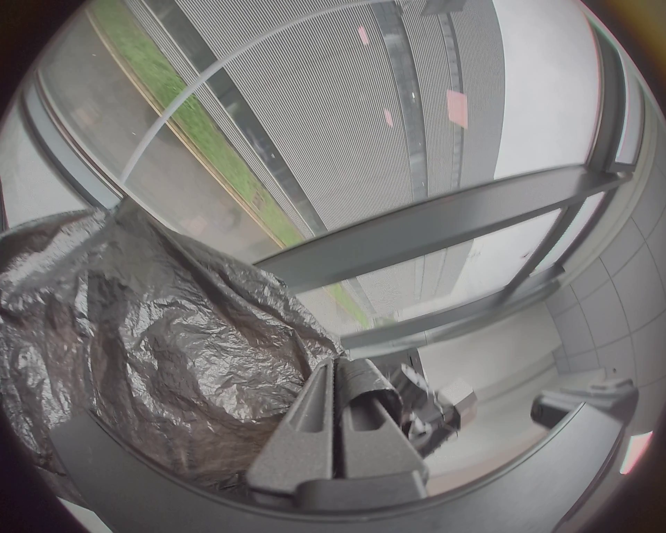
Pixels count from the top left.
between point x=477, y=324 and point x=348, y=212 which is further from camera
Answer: Point x=477, y=324.
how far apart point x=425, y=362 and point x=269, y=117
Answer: About 2.364 m.
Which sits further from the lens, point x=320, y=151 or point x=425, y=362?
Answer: Point x=425, y=362.
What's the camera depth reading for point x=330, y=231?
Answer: About 0.640 m.
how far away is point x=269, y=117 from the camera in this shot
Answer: About 0.319 m.
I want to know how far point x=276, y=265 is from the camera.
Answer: About 0.668 m.
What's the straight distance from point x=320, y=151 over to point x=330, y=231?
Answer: About 0.288 m.
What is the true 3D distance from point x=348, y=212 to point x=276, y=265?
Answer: About 0.329 m.
